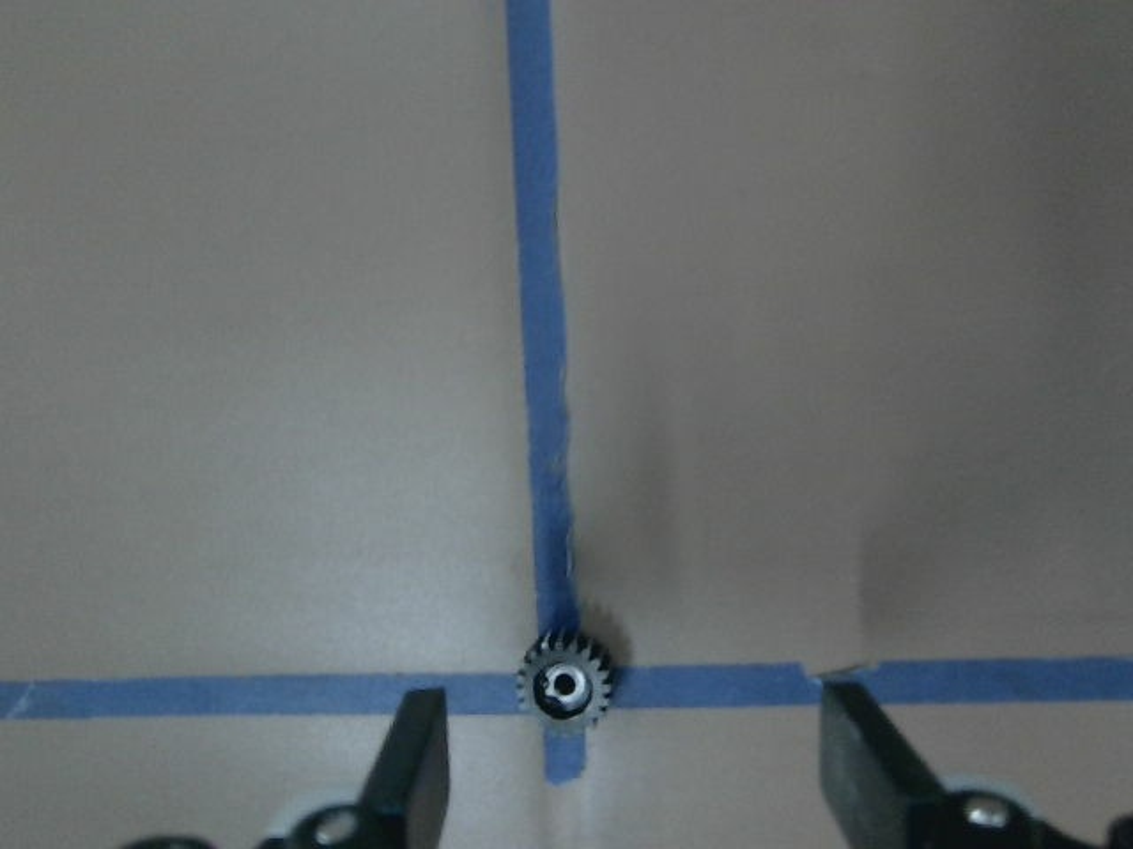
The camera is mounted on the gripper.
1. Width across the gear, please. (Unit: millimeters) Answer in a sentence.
A gripper closing on the gear needs an opening of about 21 mm.
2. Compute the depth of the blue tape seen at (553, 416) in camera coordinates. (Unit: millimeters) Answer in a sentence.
Along the camera's viewing axis, the blue tape seen at (553, 416) is 188 mm out.
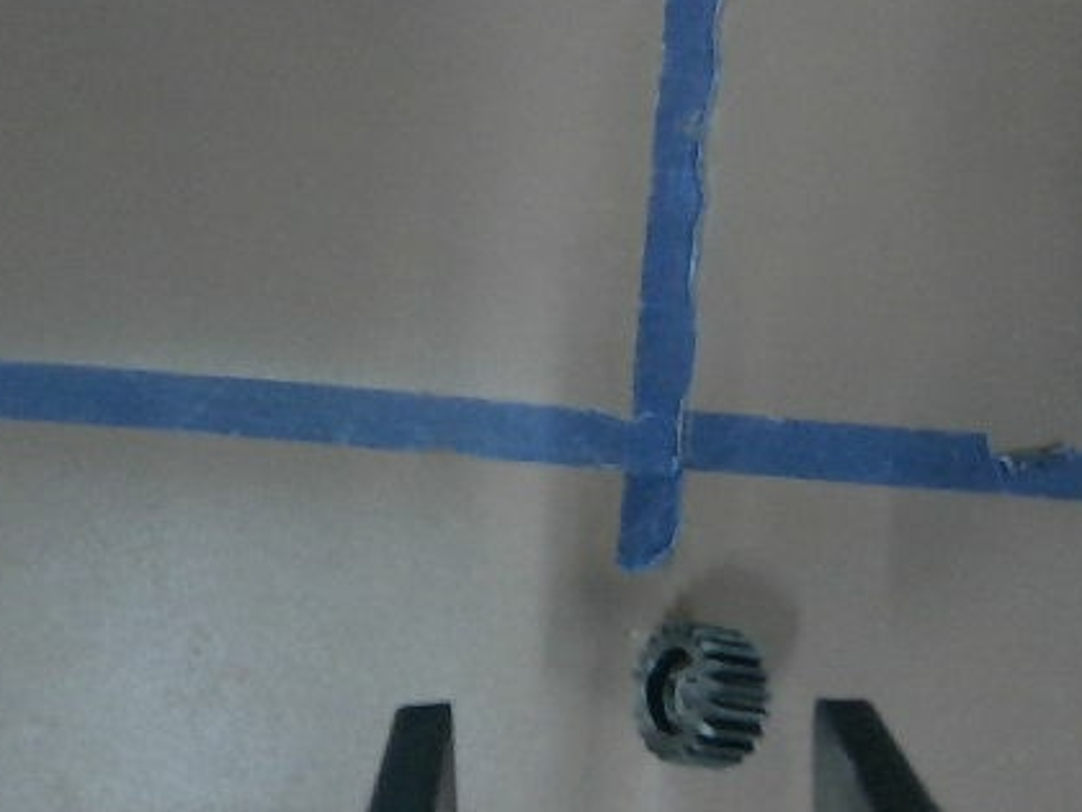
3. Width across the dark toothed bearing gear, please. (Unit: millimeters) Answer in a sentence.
A gripper closing on the dark toothed bearing gear needs an opening of about 21 mm.
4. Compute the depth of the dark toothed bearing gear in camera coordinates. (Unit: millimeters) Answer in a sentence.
Along the camera's viewing axis, the dark toothed bearing gear is 198 mm out.
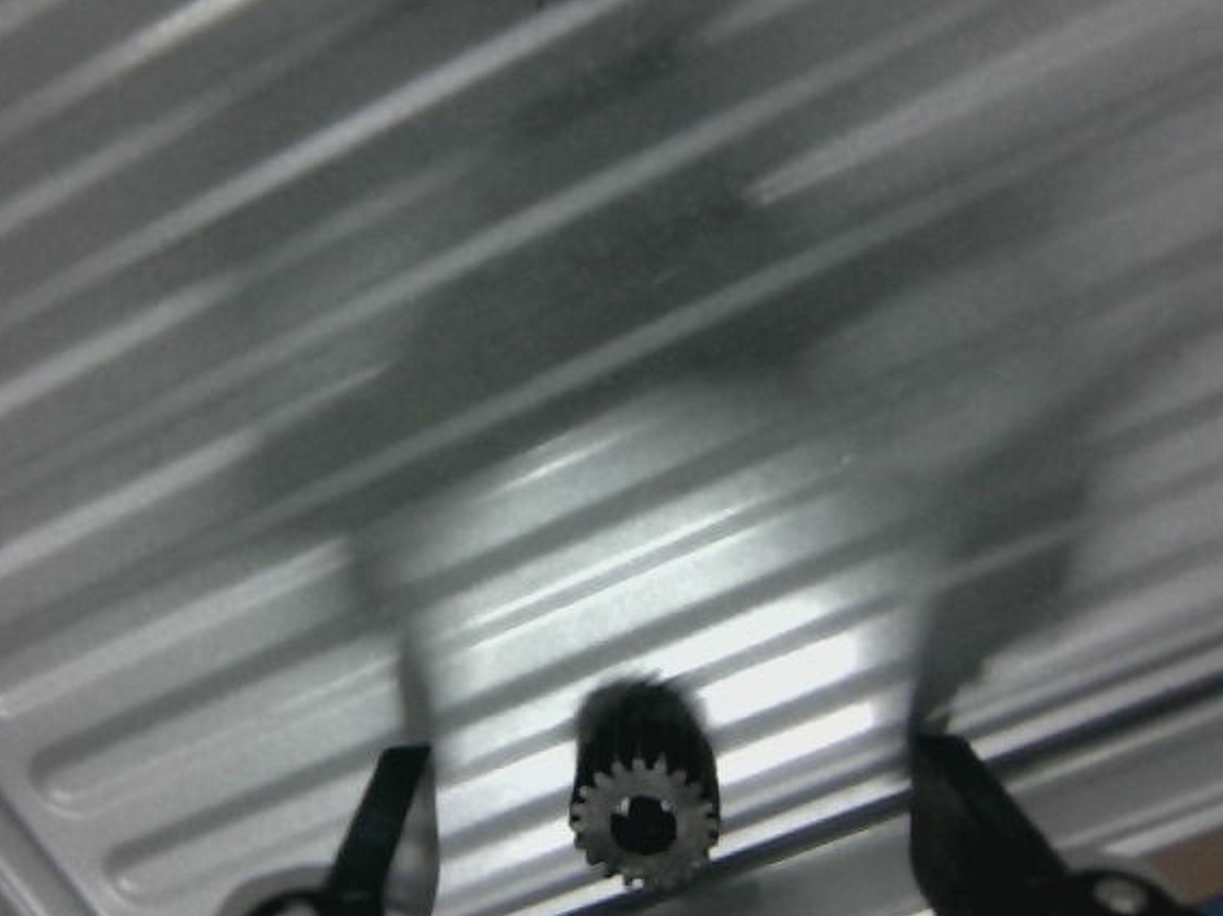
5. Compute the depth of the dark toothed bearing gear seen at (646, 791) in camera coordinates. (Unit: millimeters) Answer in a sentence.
Along the camera's viewing axis, the dark toothed bearing gear seen at (646, 791) is 146 mm out.
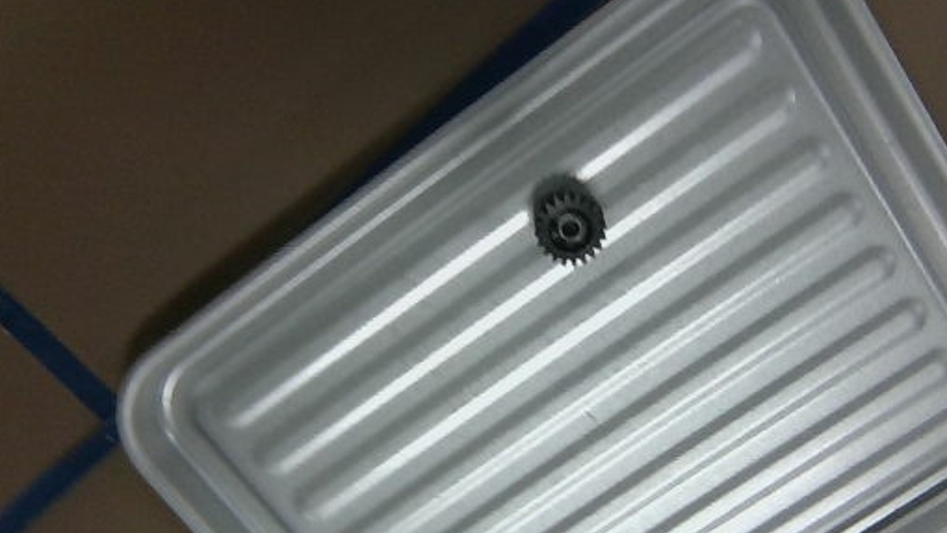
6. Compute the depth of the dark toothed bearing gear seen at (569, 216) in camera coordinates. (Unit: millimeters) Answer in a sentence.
Along the camera's viewing axis, the dark toothed bearing gear seen at (569, 216) is 271 mm out.
